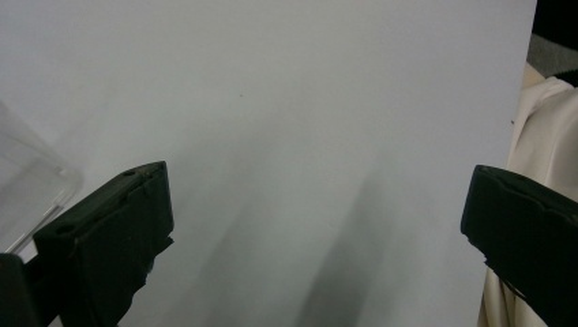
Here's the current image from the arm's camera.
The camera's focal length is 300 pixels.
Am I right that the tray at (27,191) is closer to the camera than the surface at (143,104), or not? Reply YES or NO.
YES

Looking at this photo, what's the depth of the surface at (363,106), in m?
0.174 metres

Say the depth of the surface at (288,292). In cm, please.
12.2 centimetres

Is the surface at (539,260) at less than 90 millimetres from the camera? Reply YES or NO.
YES

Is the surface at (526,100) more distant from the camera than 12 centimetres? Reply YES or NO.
YES

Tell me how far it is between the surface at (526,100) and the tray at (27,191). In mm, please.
331 millimetres

